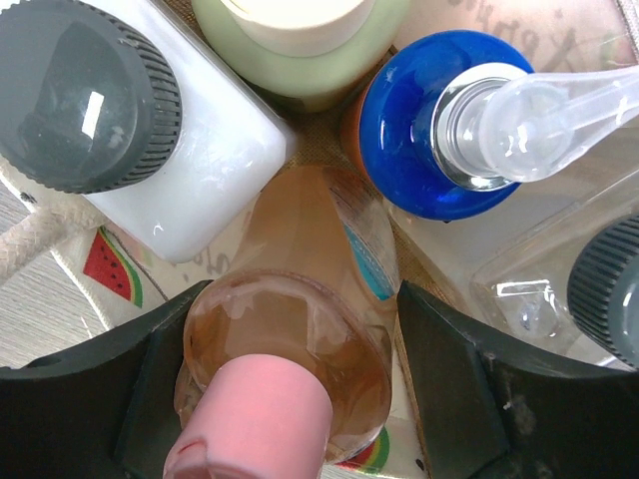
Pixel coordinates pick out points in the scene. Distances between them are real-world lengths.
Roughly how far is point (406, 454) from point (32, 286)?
0.902ft

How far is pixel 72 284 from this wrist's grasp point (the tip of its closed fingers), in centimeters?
21.2

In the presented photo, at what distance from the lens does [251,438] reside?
2.55 inches

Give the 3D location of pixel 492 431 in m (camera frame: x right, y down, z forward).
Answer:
(0.034, 0.035, 0.073)

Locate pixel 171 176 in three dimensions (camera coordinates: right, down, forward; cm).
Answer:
(-3.3, -1.6, 9.1)

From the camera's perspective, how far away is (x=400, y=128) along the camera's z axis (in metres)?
0.112

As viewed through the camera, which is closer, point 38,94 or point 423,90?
point 38,94

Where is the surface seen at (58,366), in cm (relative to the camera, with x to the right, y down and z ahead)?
(-4.7, 2.3, 7.1)

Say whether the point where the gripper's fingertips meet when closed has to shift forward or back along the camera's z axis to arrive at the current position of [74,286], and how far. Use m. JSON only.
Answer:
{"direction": "forward", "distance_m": 0.127}

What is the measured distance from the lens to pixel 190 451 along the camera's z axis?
65mm

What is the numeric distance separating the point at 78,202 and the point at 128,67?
53mm

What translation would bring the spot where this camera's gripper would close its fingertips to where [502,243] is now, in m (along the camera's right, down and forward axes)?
(0.102, -0.018, 0.057)

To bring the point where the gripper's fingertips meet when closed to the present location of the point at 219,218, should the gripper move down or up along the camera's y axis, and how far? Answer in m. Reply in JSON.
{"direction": "up", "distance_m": 0.024}

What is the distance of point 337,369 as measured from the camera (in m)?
0.088

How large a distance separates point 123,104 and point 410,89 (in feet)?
0.249

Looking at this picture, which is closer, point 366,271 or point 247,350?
point 247,350

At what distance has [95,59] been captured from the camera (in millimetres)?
70

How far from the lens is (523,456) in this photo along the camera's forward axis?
0.215 feet

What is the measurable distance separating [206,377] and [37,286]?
0.252 metres

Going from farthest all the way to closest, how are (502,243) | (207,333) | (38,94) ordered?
1. (502,243)
2. (207,333)
3. (38,94)

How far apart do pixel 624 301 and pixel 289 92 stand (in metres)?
0.106

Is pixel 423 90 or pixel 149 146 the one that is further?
pixel 423 90

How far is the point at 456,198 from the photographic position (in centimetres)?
11.7

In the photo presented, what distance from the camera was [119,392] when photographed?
78 millimetres

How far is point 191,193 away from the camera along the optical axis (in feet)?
0.305

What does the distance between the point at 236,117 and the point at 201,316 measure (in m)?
0.049

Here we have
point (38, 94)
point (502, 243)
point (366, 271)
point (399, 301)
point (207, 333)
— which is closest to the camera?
point (38, 94)
